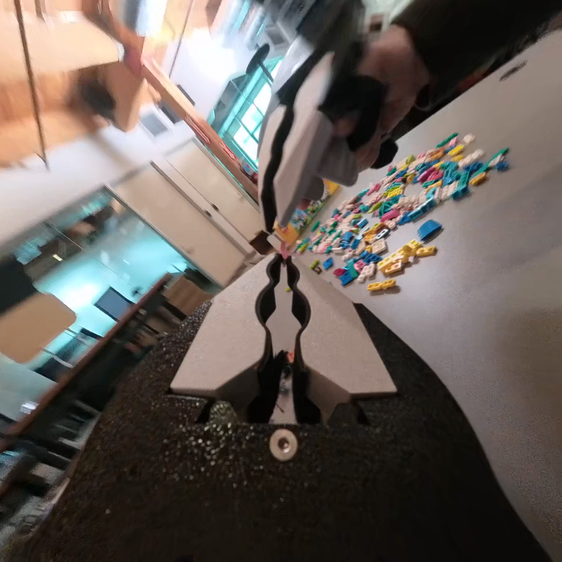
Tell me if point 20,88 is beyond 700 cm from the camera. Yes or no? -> no
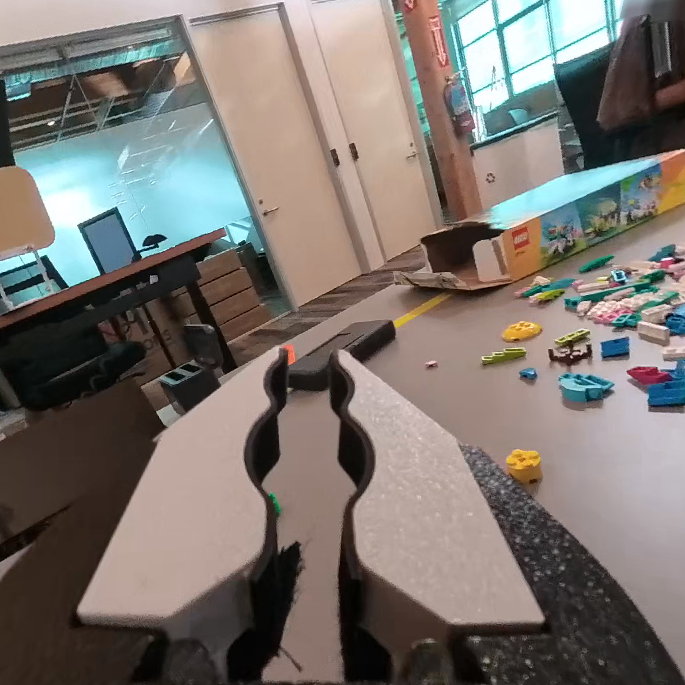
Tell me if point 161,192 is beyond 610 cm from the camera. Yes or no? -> no
